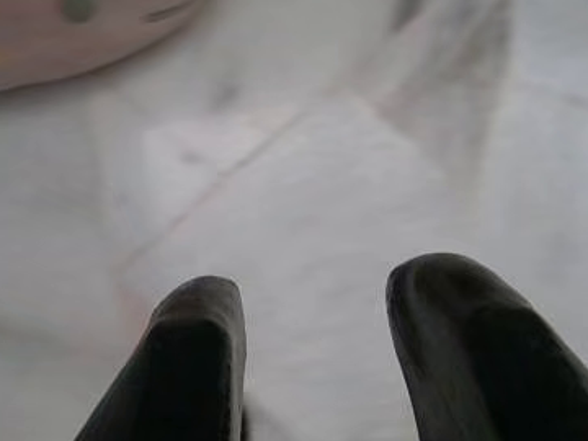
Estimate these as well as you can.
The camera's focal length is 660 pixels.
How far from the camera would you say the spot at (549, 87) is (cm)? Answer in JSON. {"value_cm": 71.8}
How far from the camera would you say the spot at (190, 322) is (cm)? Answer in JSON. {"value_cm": 7.3}
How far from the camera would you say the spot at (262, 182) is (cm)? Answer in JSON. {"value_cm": 67.9}
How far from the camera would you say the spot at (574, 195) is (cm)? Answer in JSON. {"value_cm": 70.7}
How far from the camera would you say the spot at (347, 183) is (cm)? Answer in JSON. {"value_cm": 68.6}
